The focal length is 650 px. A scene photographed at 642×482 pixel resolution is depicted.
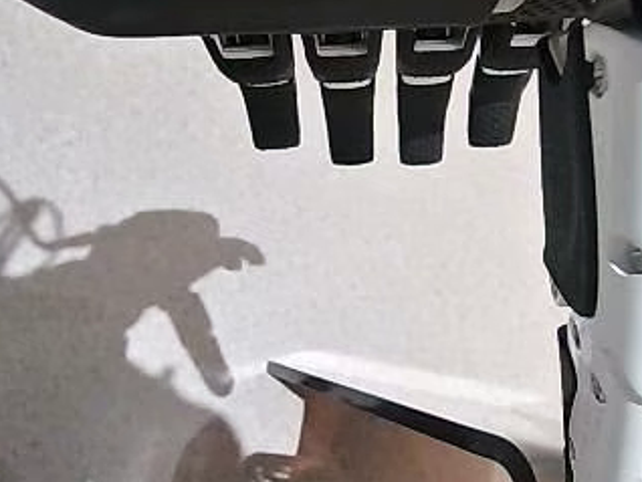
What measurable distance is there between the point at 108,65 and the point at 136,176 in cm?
10.1

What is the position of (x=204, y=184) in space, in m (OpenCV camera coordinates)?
(-0.100, -0.050, 0.574)

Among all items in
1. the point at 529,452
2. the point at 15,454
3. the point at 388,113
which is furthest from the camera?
the point at 388,113

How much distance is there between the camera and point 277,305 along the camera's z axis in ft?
1.87

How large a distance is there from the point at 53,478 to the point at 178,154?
0.863 ft

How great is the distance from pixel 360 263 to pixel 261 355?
4.94 inches

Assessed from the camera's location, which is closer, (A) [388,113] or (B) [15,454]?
(B) [15,454]

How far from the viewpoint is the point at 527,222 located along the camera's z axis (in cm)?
69.6

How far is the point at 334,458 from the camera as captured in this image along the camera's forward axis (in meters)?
0.56

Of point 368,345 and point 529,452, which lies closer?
point 529,452

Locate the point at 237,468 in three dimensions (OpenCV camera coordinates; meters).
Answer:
(-0.064, 0.175, 0.526)

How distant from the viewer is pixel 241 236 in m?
0.57

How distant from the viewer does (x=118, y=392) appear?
509 mm

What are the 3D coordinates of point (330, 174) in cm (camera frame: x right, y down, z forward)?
(0.8, -6.4, 62.0)

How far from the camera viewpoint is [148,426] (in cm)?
51.1

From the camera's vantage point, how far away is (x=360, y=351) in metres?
0.59

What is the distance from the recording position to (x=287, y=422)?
0.55 m

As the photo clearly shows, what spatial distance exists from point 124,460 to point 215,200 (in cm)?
21.4

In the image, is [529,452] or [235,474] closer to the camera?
[529,452]

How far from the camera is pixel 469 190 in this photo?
0.68 metres

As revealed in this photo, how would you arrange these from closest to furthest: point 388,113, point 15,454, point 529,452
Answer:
1. point 529,452
2. point 15,454
3. point 388,113

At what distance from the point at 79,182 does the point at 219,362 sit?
181mm

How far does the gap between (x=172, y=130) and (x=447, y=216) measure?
0.28 m
